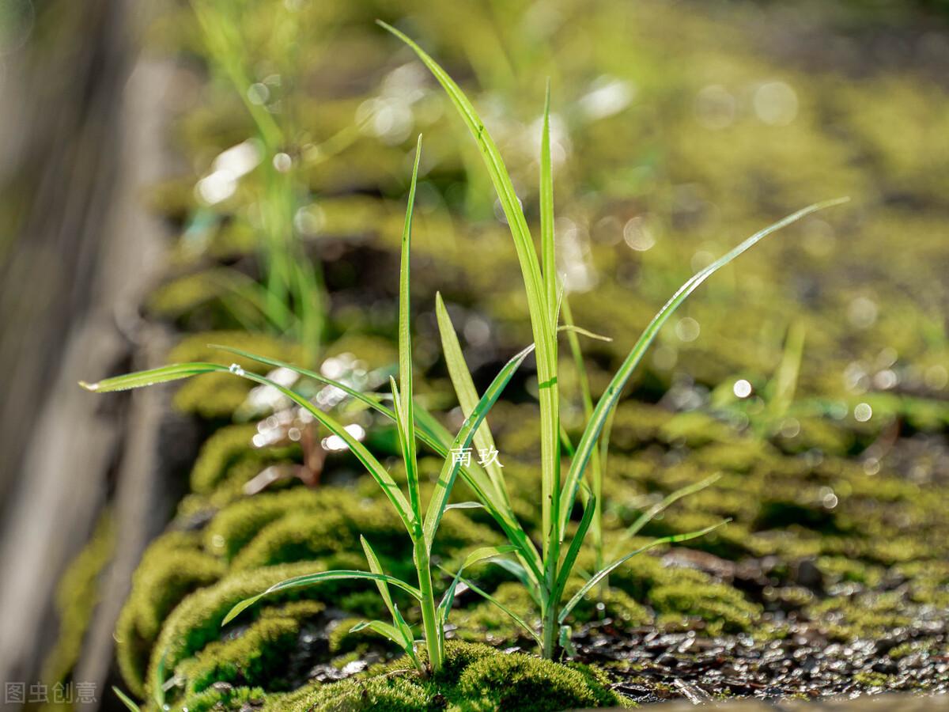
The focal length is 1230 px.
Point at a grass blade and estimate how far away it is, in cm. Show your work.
Position in the image: (533, 304)
Edge pixels: (395, 29), (552, 585)
Apparent size = sqrt((552 - 395)**2 + (585 - 29)**2) = 578 px
Real size ~ 9.3 cm
Distance from the camera = focal length * real size / apparent size = 1230 * 9.3 / 578 = 19.8 cm
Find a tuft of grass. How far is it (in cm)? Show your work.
Position in the image: (544, 334)
Edge pixels: (549, 87), (568, 642)
Apparent size = sqrt((568 - 549)**2 + (642 - 87)**2) = 555 px
Real size ~ 9.0 cm
Distance from the camera = focal length * real size / apparent size = 1230 * 9.0 / 555 = 19.9 cm
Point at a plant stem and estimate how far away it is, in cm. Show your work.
Position in the image: (427, 606)
Edge pixels: (419, 532), (435, 672)
Apparent size = sqrt((435 - 419)**2 + (672 - 532)**2) = 141 px
Real size ~ 2.2 cm
Distance from the camera = focal length * real size / apparent size = 1230 * 2.2 / 141 = 19.2 cm
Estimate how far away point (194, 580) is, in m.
0.26
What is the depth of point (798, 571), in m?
0.25
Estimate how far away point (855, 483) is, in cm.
28.8
